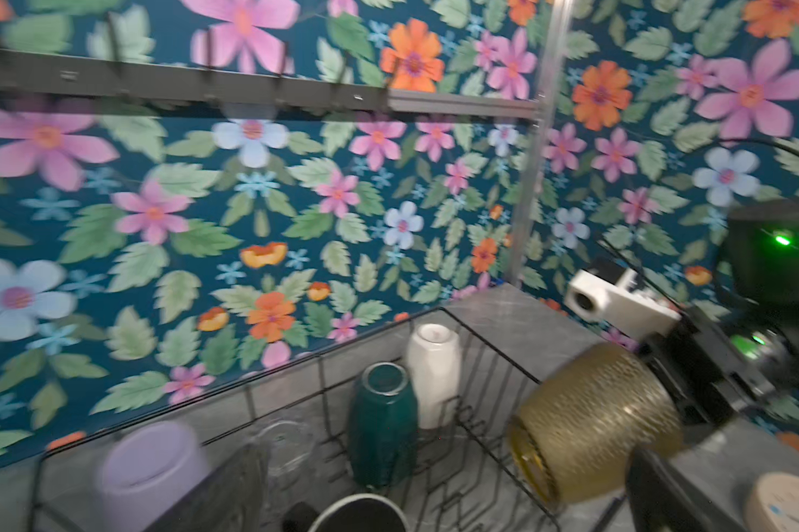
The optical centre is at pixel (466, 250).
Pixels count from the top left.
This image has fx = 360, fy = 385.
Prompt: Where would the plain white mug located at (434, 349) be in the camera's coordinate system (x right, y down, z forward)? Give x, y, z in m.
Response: (-0.017, 0.106, 0.448)

